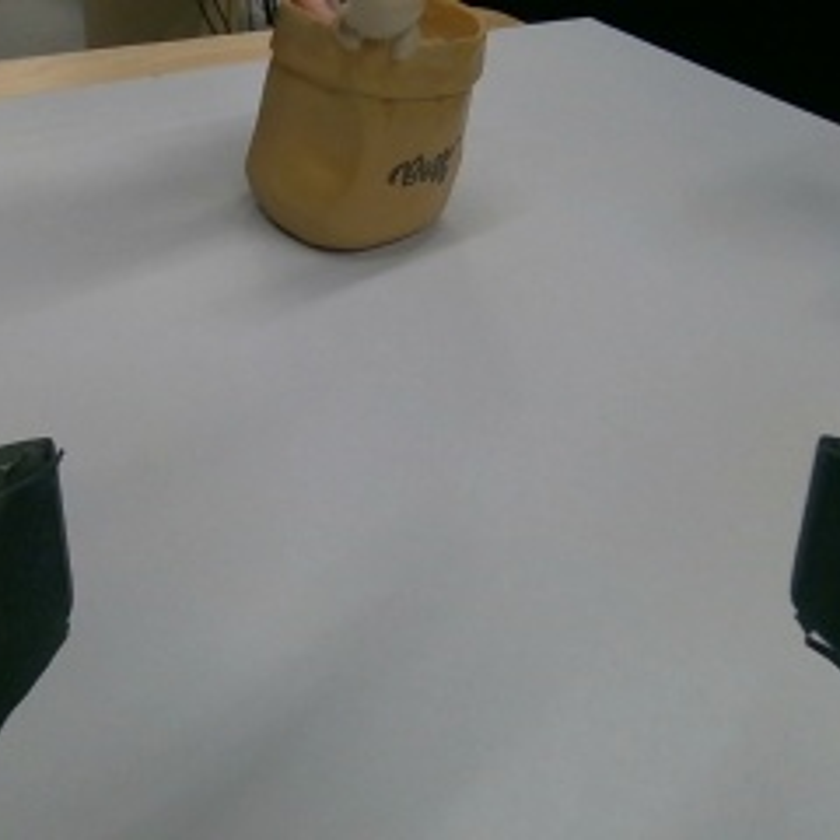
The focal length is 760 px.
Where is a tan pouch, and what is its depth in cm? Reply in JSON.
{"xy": [362, 113], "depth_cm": 25.3}
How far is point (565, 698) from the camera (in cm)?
16.8
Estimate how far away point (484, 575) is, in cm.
19.0
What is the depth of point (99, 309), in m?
0.244
